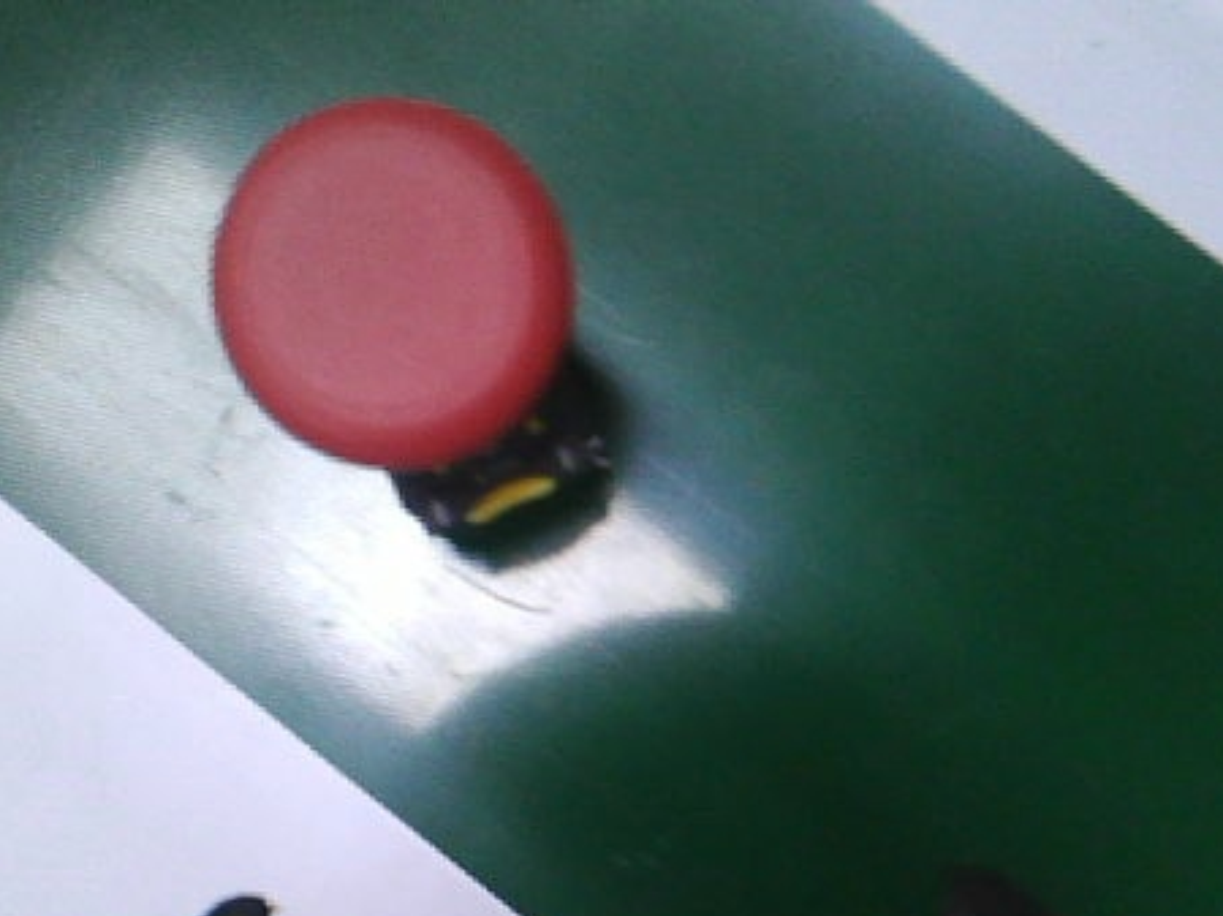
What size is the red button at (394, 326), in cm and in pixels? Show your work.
Real span: about 3.2 cm
Endpoints: (394, 99), (394, 468)
Apparent span = 468 - 99 = 369 px
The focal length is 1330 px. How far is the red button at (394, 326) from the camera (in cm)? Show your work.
Distance = focal length * real span / apparent span = 1330 * 3.2 / 369 = 11.5 cm
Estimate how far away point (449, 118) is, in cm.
11.8
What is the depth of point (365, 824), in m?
0.282
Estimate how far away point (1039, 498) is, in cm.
20.9
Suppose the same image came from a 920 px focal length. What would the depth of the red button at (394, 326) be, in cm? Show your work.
Distance = focal length * real span / apparent span = 920 * 3.2 / 369 = 8.0 cm
